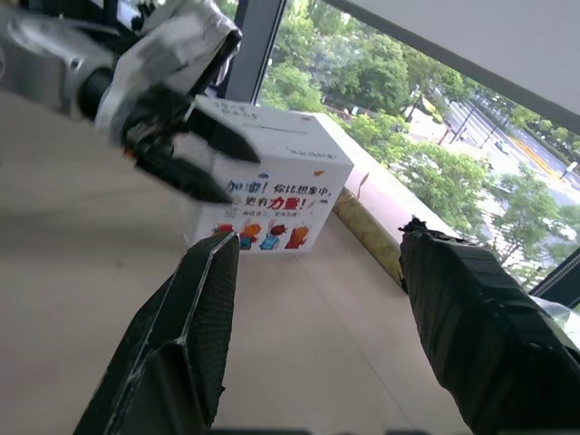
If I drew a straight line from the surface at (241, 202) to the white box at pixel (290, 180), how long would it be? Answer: Roughly 0.068 m.
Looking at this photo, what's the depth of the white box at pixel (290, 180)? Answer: Roughly 0.457 m.
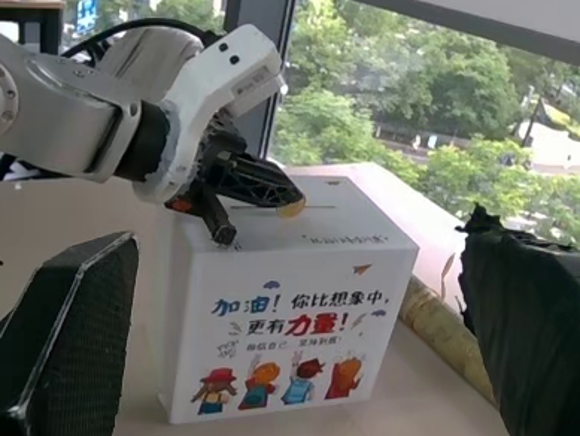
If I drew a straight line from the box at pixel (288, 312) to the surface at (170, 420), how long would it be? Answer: Roughly 0.122 m.
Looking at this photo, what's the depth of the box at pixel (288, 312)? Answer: Roughly 0.461 m.
